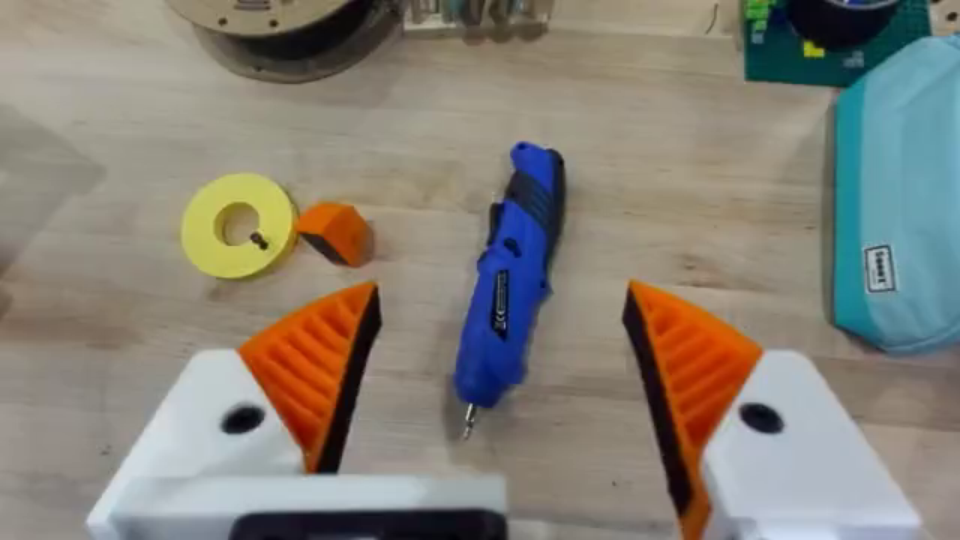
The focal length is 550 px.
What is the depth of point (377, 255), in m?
0.439
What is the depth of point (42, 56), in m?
0.499
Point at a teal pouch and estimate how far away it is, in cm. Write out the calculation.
Pixel: (900, 195)
Edges: (891, 56), (891, 353)
Size in pixels = 353 - 56 = 297 px
True size ≈ 22.4 cm
Depth = focal length × true size / size in pixels = 550 × 22.4 / 297 = 41.5 cm
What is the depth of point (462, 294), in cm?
42.9
